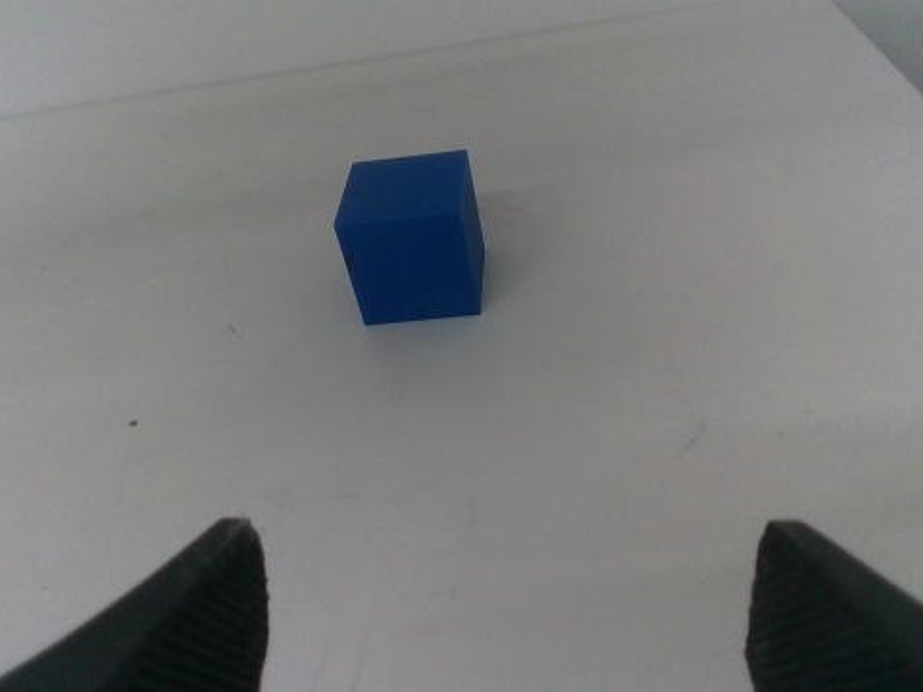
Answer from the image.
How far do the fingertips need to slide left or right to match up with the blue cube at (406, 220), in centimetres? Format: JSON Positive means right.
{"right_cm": -2.8}
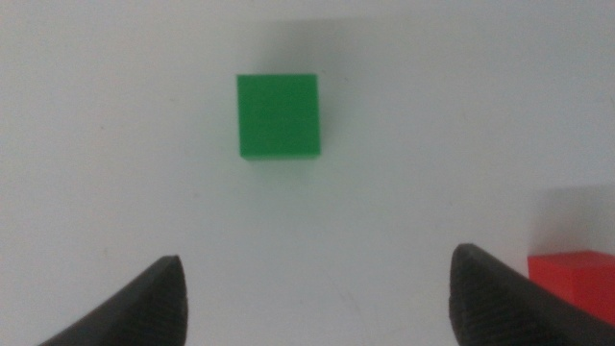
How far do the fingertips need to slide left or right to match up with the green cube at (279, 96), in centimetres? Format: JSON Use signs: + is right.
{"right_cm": -2.1}
